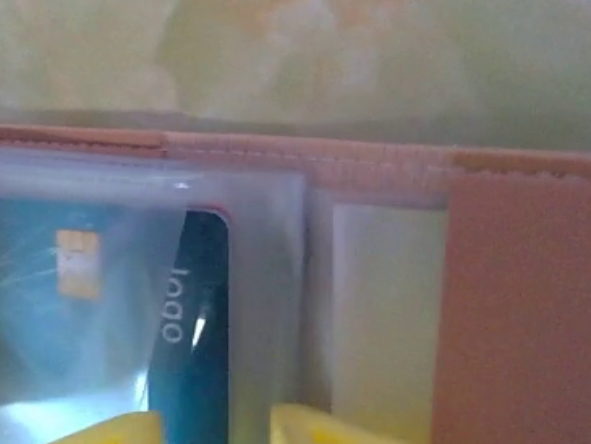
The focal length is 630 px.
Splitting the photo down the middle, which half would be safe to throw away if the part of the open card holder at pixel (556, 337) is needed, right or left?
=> left
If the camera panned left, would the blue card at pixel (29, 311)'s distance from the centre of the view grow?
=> no
